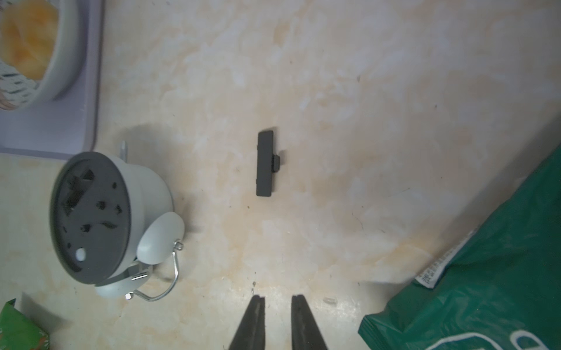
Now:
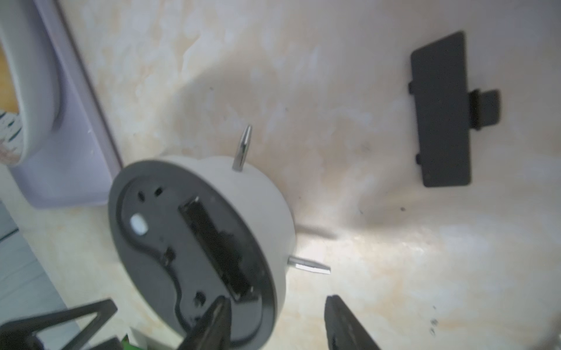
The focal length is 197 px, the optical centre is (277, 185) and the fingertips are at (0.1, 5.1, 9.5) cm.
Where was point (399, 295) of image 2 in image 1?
[240, 263]
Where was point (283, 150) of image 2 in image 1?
[200, 160]
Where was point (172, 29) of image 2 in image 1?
[164, 78]
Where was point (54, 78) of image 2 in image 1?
[75, 69]
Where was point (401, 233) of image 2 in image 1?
[245, 222]
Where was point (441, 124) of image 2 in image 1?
[263, 166]
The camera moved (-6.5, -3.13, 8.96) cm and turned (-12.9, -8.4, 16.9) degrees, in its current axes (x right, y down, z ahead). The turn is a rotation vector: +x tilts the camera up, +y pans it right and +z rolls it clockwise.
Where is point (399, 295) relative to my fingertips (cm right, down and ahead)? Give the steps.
In image 1: (240, 263)
Lens distortion: small
Corrected for the turn = (240, 263) rotated by (12.9, 8.4, -16.9) degrees = (287, 218)
Parallax in x = 287 − 399 = -112 px
Pixels from centre = 287 − 277 = 10 px
Depth = (focal length × move right − pixels from centre × move ahead) / parallax = (197 × (-6.5) − 10 × 8.96) / (-112) = (-1280.5 − 89.6) / (-112) = -1370.1 / (-112) = 12.2 cm
Right of the camera ≈ 7.6 cm
Down from the camera ≈ 6.4 cm
Offset = (right, down, depth) − fingertips = (7.6, 6.4, 12.2) − (0.1, 5.1, 9.5) = (7.5, 1.3, 2.7) cm
Would closing now pinch that exact spot? no
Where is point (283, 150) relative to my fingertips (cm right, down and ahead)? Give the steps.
In image 1: (200, 160)
Lens distortion: small
Corrected for the turn = (200, 160) rotated by (12.9, 8.4, -16.9) degrees = (219, 136)
Parallax in x = 219 − 283 = -64 px
Pixels from centre = 219 − 277 = -58 px
Depth = (focal length × move right − pixels from centre × move ahead) / parallax = (197 × (-6.5) − (-58) × 8.96) / (-64) = (-1280.5 − (-519.68)) / (-64) = -760.82 / (-64) = 11.9 cm
Right of the camera = (x − centre x) × depth / focal length = (283 − 277) × 11.9 / 197 = 0.4 cm
Down from the camera = (y − centre y) × depth / focal length = (150 − 185) × 11.9 / 197 = -2.1 cm
Offset = (right, down, depth) − fingertips = (0.4, -2.1, 11.9) − (0.1, 5.1, 9.5) = (0.3, -7.2, 2.4) cm
Would closing now pinch that exact spot? no
